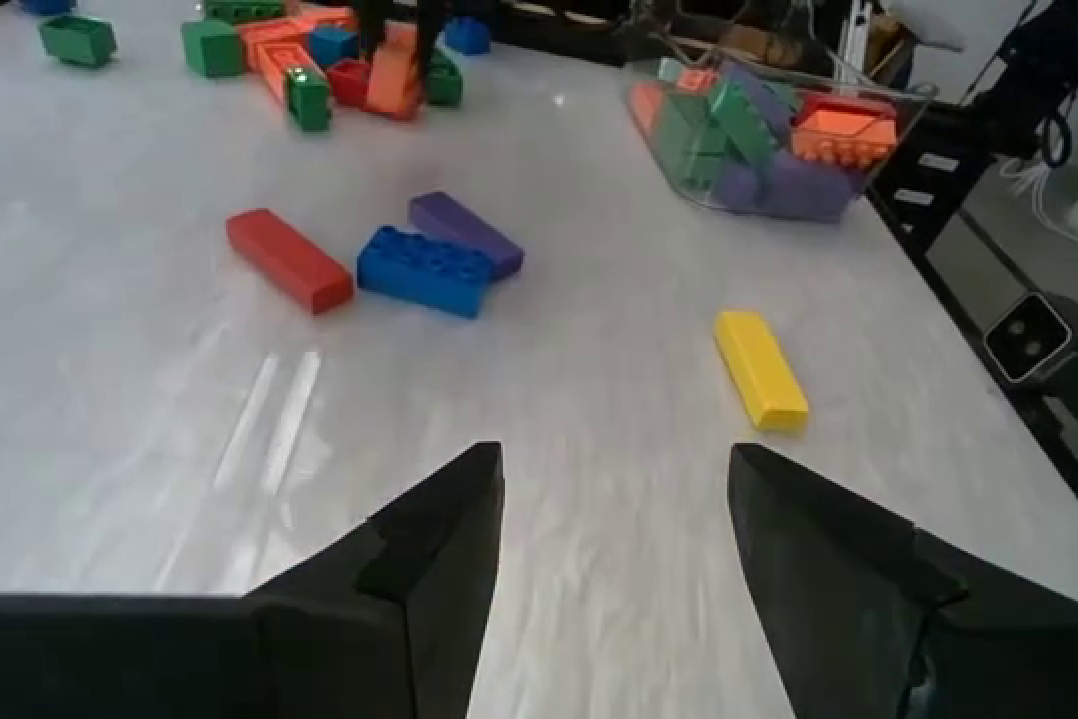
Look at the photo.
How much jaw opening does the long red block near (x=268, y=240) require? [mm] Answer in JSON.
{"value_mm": 28}
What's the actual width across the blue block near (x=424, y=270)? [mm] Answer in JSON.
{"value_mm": 33}
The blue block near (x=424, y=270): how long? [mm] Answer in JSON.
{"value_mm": 65}
